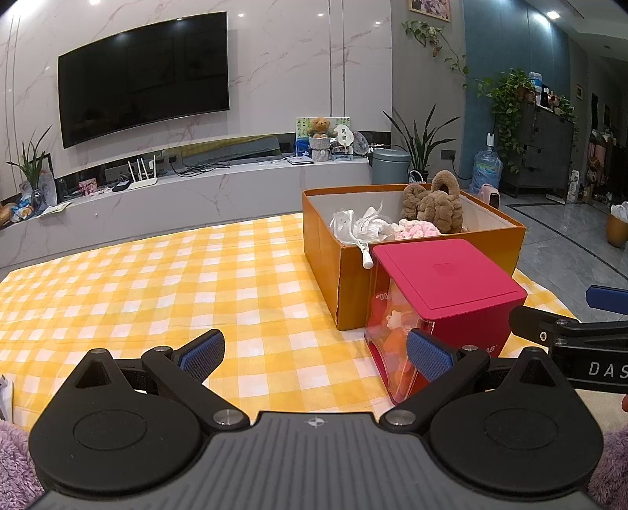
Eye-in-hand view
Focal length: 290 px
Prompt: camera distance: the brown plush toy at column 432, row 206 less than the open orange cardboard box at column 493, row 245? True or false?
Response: False.

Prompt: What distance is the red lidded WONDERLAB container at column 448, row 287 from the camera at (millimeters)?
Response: 218

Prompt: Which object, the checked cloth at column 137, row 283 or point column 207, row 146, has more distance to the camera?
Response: point column 207, row 146

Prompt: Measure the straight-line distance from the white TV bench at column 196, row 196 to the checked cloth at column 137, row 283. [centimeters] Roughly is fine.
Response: 132

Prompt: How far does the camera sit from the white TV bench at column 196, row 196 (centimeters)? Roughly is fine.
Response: 162

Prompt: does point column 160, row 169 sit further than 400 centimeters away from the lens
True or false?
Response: False.

